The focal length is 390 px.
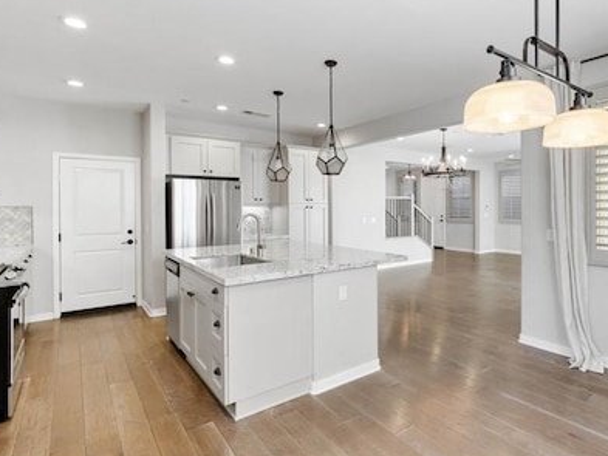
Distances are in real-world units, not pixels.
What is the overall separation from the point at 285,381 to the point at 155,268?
3.00m

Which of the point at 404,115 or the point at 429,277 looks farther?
the point at 429,277

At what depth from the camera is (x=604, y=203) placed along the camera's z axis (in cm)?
288

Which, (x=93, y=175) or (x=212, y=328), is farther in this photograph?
(x=93, y=175)

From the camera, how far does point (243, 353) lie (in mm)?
2676

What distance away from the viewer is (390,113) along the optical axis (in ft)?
17.3

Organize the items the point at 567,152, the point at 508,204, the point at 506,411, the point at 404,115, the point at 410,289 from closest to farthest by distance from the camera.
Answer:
the point at 506,411 < the point at 567,152 < the point at 404,115 < the point at 410,289 < the point at 508,204

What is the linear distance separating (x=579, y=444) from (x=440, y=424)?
2.60 feet

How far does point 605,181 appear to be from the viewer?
9.37ft

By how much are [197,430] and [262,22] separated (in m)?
2.70

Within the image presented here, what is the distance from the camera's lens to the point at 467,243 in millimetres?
10435

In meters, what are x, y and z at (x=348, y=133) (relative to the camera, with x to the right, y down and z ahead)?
(0.82, -1.61, 6.46)

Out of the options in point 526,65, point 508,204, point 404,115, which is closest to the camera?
point 526,65

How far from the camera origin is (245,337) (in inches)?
106

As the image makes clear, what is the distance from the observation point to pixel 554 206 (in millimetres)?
3083

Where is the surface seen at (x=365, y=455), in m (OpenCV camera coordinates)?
(0.37, 1.25, 2.18)

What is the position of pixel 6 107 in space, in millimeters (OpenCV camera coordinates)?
(-3316, -1418, 5121)

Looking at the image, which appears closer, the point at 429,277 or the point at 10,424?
the point at 10,424

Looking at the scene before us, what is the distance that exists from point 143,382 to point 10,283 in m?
1.14

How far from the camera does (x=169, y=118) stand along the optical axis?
5971 millimetres

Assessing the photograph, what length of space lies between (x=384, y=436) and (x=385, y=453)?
6.3 inches

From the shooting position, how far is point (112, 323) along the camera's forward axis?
16.6 feet

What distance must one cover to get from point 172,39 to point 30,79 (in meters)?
2.07
